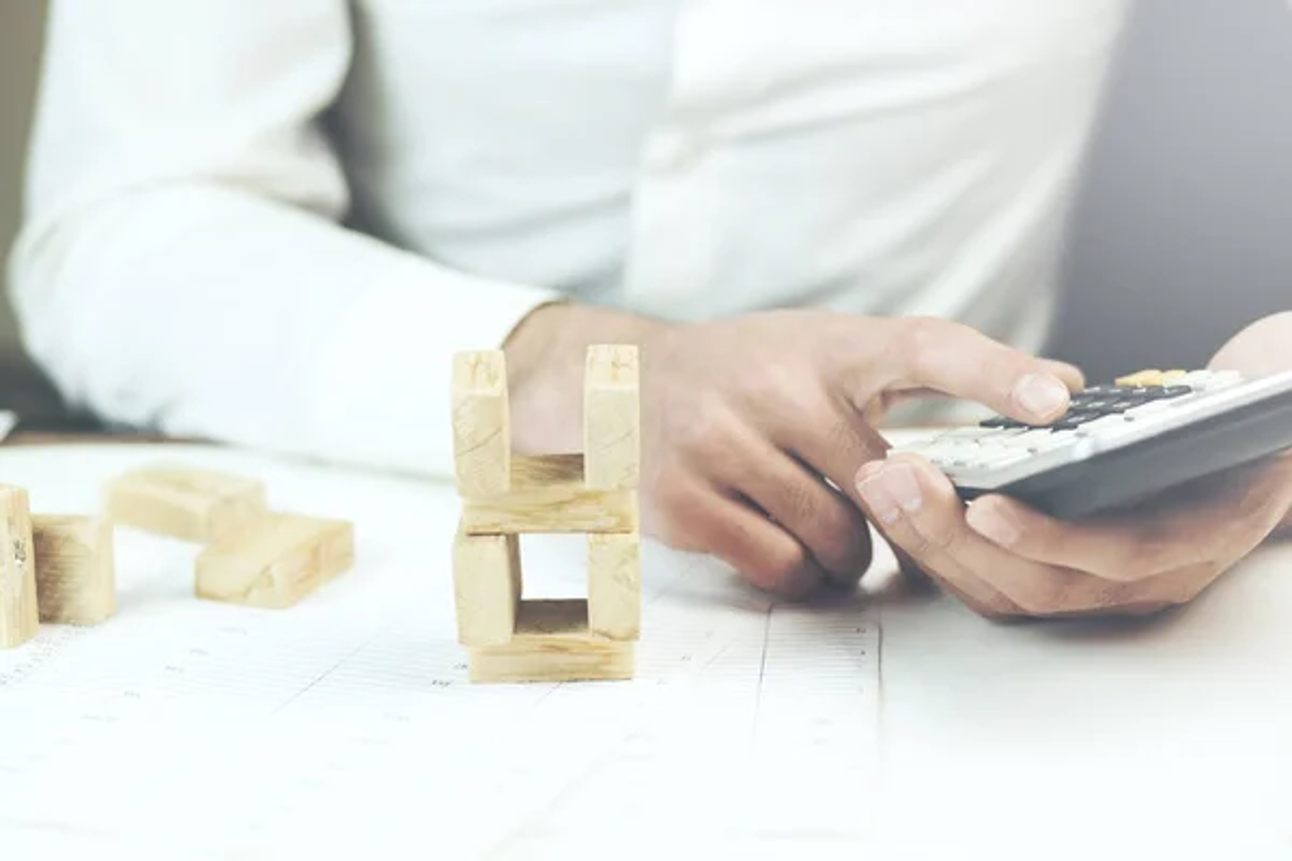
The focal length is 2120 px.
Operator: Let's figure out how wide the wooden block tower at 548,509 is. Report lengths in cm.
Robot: 4.8 centimetres wide.
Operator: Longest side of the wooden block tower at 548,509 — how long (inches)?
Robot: I'd say 3.6 inches.
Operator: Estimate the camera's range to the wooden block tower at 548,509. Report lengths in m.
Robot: The camera is 0.578 metres from the wooden block tower at 548,509.
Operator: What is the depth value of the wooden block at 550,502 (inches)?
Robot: Somewhere near 22.8 inches.
